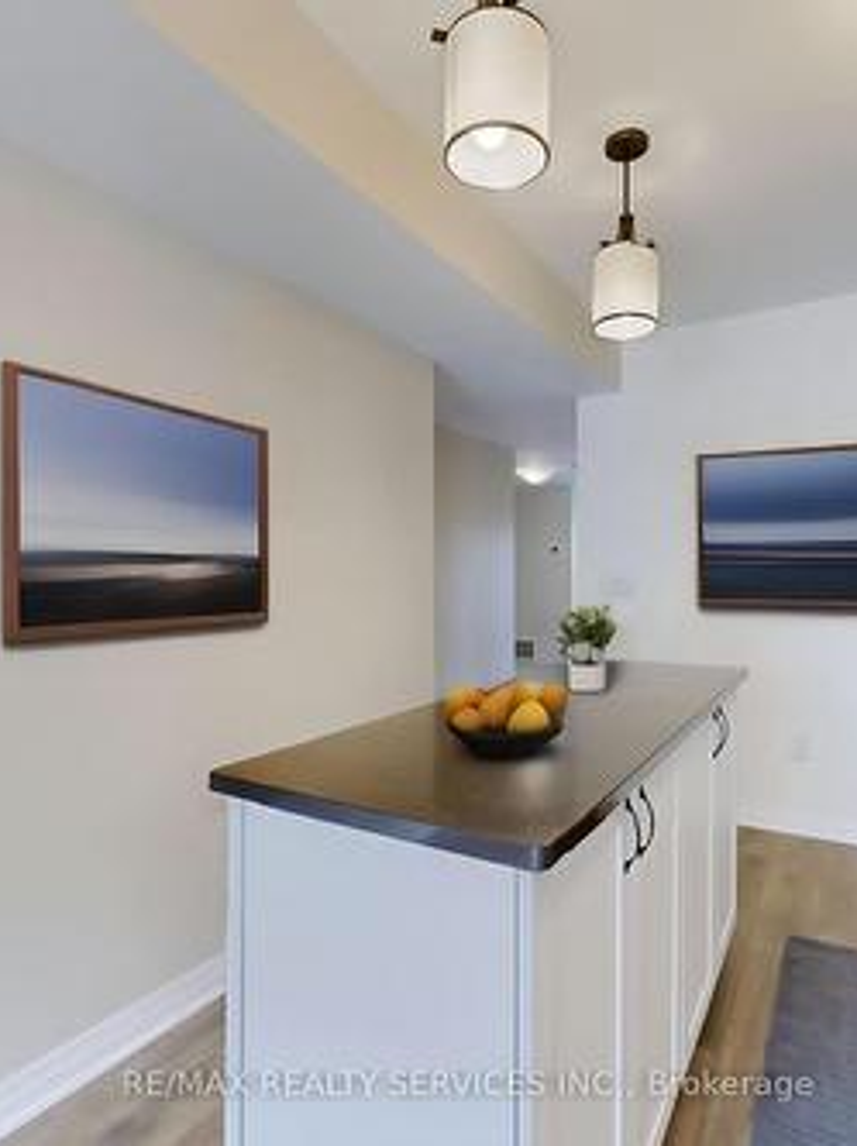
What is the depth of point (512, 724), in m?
1.444
